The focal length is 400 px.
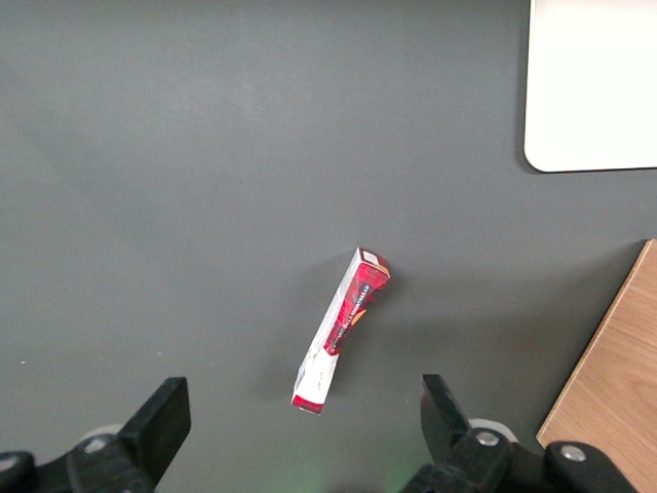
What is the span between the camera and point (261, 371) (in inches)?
24.20

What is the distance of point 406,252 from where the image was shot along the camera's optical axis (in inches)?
22.84

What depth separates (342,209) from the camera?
56.8 centimetres

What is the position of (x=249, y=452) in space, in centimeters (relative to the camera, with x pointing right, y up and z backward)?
(-13.2, -32.4, -64.0)

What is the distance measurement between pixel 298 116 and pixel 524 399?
0.549 metres

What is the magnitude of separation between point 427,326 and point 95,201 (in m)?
0.517

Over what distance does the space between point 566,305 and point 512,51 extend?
1.216ft

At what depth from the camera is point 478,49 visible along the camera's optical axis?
528 mm

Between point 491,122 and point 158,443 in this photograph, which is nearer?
point 158,443

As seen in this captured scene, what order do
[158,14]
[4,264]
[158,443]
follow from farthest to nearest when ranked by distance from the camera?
[4,264] → [158,14] → [158,443]

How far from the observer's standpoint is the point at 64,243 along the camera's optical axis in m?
0.577

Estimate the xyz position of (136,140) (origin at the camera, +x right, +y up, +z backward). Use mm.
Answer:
(-271, 155, -550)

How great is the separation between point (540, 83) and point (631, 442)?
1.506 ft

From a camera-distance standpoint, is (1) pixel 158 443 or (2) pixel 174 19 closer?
(1) pixel 158 443

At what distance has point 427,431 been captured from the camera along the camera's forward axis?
0.442ft

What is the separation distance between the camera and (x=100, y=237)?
1.889 ft

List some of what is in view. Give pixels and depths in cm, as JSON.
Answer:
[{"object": "tray", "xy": [589, 92], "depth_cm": 53.4}, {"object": "box", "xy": [342, 329], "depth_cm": 48.2}]

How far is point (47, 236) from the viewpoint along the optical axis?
57.5cm
